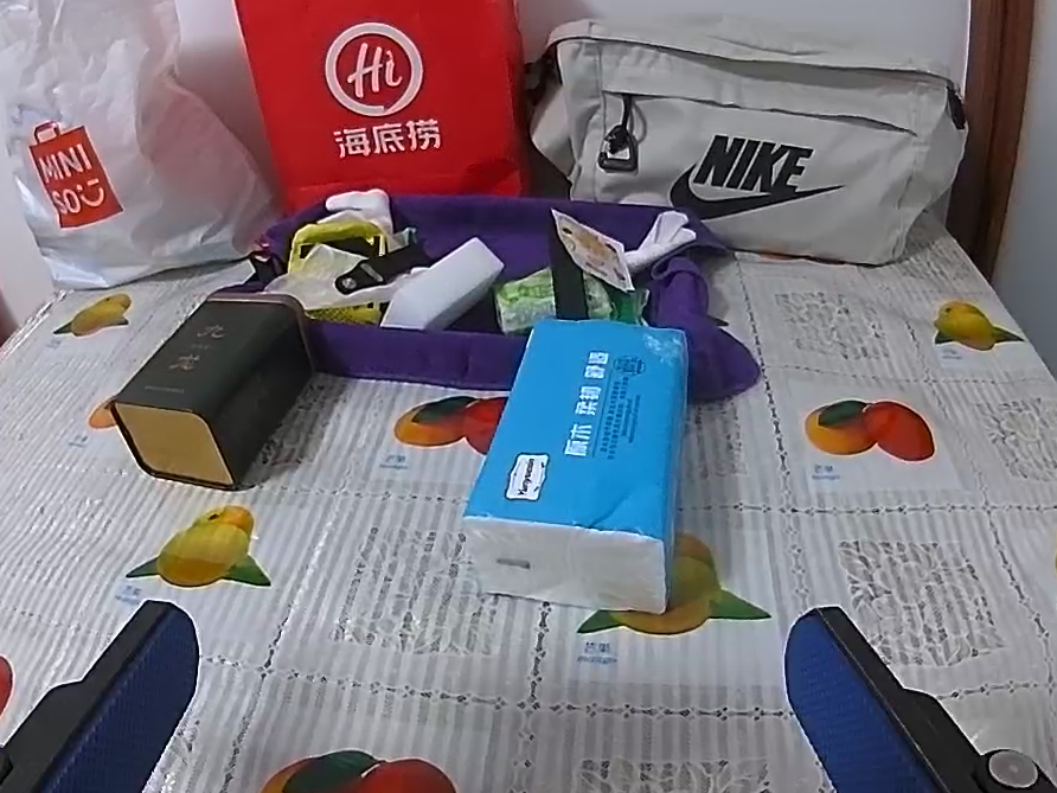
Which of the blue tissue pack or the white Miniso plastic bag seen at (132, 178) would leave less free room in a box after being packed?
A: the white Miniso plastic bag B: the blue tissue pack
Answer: A
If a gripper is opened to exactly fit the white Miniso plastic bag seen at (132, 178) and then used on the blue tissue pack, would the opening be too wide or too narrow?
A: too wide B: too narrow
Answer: A
